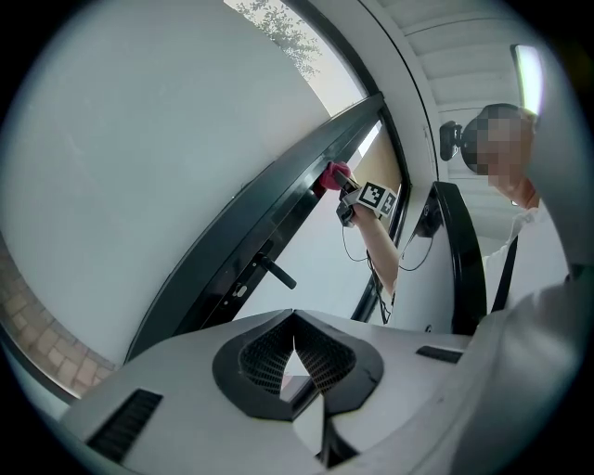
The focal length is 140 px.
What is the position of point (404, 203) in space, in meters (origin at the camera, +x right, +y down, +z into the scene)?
(1.184, -0.334, 1.301)

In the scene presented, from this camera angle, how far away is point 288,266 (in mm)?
451

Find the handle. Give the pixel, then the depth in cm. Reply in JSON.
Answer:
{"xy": [279, 274], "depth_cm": 30.9}

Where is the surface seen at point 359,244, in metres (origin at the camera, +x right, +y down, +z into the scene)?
(0.375, 0.062, 0.786)

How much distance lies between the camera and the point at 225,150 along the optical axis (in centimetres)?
28.5

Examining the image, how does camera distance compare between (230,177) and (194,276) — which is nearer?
(194,276)

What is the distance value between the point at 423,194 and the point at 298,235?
161.1cm

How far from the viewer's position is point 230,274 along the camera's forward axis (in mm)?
268

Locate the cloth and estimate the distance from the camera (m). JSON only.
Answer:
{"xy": [329, 171], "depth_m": 0.417}

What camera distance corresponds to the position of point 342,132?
0.452 m

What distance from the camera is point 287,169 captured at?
324 millimetres

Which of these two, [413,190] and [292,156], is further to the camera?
[413,190]

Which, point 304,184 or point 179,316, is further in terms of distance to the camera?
point 304,184

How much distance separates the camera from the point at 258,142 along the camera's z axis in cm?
32.9

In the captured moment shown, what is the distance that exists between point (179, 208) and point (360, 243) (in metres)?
0.834

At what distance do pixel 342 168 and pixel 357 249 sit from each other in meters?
0.513

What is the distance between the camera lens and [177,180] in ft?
0.767

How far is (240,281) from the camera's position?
0.986 feet

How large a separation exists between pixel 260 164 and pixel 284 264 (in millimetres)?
303
